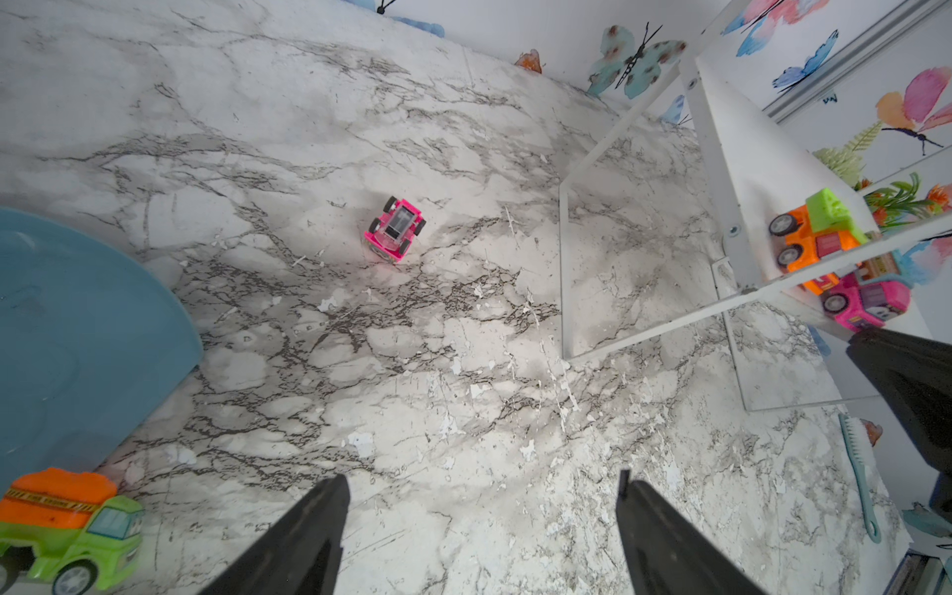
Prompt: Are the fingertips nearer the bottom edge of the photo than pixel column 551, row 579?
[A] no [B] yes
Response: [A]

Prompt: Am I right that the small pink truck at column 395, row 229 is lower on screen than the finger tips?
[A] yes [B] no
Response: [B]

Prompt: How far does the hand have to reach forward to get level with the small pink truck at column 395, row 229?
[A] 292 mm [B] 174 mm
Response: [B]

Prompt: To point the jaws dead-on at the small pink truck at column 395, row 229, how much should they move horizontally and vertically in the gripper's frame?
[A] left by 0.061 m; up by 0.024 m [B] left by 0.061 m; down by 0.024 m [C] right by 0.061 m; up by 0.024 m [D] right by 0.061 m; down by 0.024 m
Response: [A]

